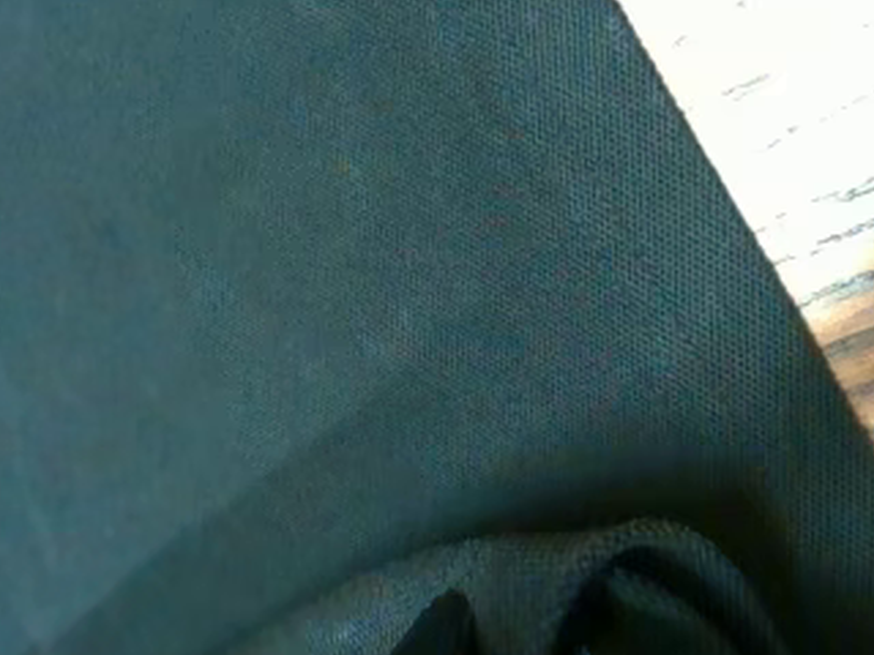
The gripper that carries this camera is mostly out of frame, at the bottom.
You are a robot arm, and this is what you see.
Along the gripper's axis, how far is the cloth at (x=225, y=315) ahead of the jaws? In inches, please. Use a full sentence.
Looking down the gripper's axis, the fingertips are behind the cloth at (x=225, y=315) by 2.7 inches.
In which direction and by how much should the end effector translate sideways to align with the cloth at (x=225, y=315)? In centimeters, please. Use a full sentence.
For the fingers to line up with the cloth at (x=225, y=315), the hand should shift 5.1 centimeters left.
